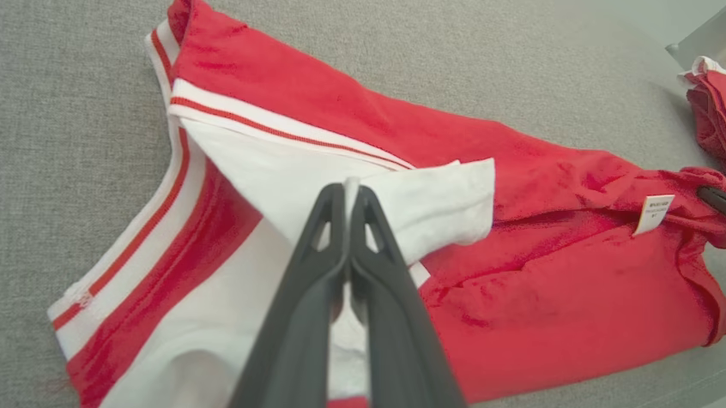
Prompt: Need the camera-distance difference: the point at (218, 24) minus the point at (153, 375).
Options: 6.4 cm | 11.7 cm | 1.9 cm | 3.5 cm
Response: 6.4 cm

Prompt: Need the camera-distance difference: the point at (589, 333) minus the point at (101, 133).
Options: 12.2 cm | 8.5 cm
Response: 8.5 cm

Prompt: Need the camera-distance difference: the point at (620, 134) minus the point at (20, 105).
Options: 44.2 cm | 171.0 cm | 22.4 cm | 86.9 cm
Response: 22.4 cm

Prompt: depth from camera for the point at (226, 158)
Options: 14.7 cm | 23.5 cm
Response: 14.7 cm

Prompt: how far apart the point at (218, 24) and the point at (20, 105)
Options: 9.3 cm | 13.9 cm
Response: 9.3 cm

